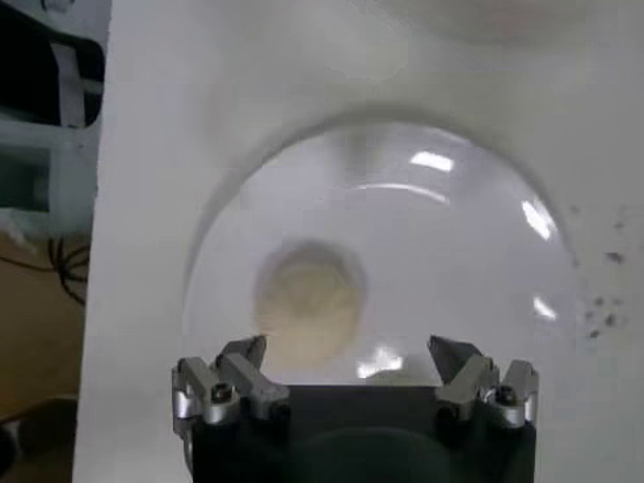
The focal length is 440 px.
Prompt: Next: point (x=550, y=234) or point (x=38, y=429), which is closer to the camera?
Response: point (x=550, y=234)

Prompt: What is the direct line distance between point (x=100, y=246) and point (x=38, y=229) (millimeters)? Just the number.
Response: 649

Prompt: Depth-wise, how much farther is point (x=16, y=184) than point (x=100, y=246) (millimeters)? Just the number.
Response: 501

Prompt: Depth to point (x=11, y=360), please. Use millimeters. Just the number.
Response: 1055

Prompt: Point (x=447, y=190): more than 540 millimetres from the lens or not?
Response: no

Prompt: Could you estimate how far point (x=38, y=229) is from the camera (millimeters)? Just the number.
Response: 867

